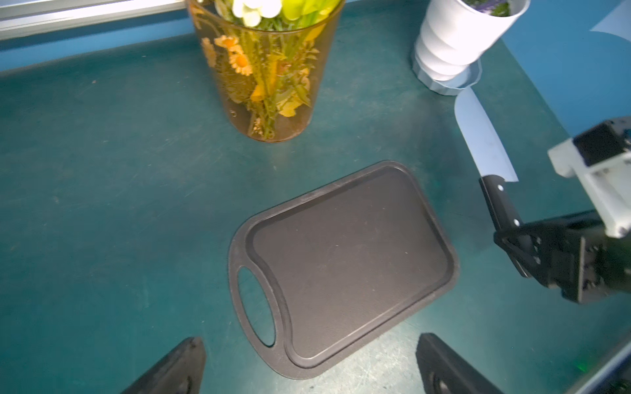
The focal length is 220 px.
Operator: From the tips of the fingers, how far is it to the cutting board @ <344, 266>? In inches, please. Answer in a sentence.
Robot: The distance separating the cutting board @ <344, 266> from the fingertips is 8.4 in.
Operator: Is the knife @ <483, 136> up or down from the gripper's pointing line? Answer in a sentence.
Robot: For pointing at the knife @ <483, 136>, the required vertical shift in gripper coordinates is up.
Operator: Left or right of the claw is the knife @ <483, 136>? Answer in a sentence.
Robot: To center on the knife @ <483, 136>, the arm must translate right.
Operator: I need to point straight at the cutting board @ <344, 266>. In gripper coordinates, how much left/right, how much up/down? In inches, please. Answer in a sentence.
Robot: The alignment correction needed for the cutting board @ <344, 266> in gripper coordinates is 1.8 in to the right and 4.5 in down.
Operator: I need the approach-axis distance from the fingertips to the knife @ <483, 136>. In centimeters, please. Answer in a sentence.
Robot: Counting only the direction the gripper points, the knife @ <483, 136> is ahead of the jaw tips by 26.9 cm.
